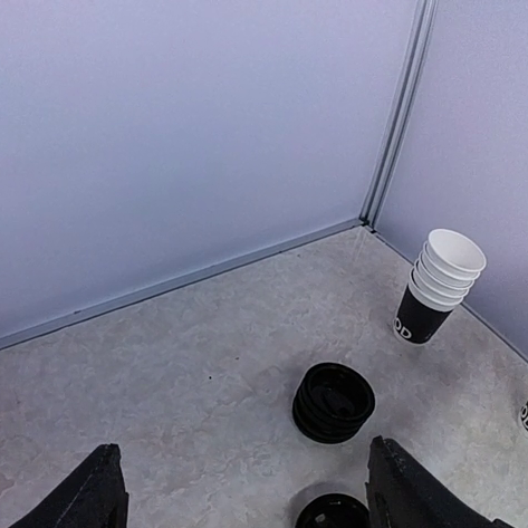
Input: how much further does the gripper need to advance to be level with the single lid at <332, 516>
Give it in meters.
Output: 0.141 m
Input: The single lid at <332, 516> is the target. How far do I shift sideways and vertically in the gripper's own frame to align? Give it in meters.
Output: Right: 0.097 m; down: 0.306 m
